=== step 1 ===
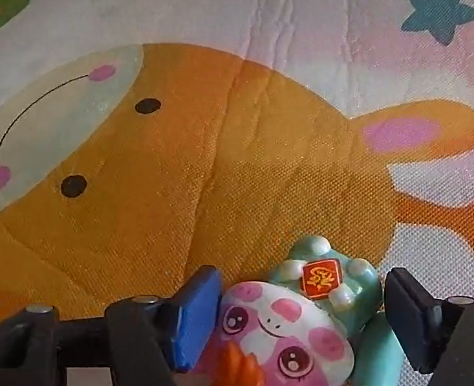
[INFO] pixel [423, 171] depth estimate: 201 mm.
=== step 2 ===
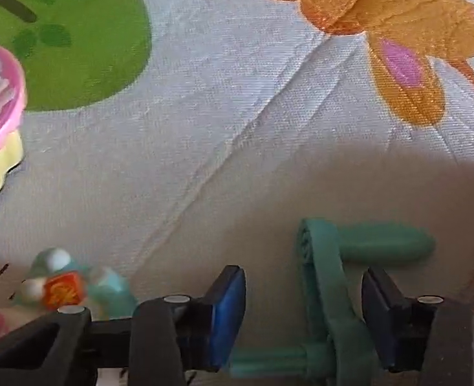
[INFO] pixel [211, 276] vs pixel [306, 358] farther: Pixel [211, 276].
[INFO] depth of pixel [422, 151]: 220 mm.
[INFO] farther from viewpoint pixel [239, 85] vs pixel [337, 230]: Pixel [239, 85].
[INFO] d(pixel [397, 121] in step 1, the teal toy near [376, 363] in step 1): 130 mm.
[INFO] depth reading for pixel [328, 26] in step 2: 253 mm.
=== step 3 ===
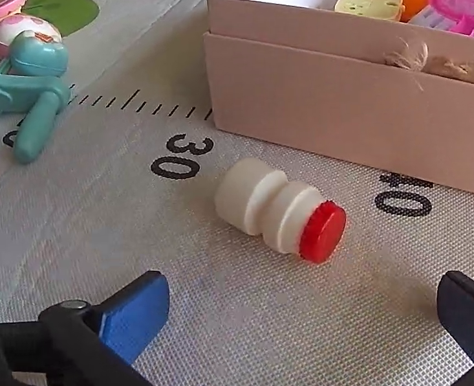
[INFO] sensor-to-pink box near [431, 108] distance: 168 mm.
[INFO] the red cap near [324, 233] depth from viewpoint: 155 mm.
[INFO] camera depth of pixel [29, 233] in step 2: 175 mm.
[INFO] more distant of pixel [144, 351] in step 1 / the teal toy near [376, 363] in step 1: The teal toy near [376, 363] in step 1.
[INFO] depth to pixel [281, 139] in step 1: 226 mm.
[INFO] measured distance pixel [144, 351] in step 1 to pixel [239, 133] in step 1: 166 mm.
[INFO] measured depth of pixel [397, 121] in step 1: 223 mm.
